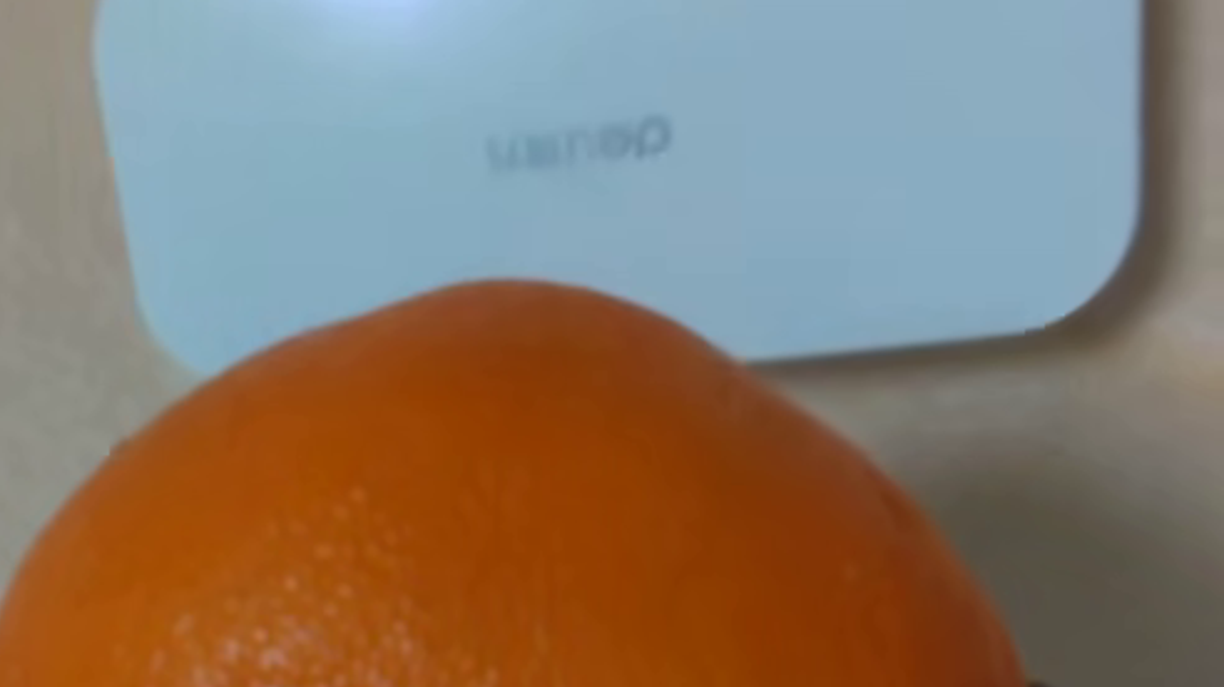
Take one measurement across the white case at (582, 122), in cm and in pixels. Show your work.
Physical size ≈ 13.1 cm
Opposite edges: (116, 177), (1141, 58)
Size in pixels = sqrt((1141 - 116)^2 + (177 - 58)^2) = 1032 px
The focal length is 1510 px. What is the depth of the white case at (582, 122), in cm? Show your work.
Distance = focal length * physical size / size in pixels = 1510 * 13.1 / 1032 = 19.2 cm
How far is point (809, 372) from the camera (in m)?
0.22
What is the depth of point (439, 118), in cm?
19.2
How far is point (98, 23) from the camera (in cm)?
20.2
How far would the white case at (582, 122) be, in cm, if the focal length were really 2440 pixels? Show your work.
Distance = focal length * physical size / size in pixels = 2440 * 13.1 / 1032 = 31.0 cm
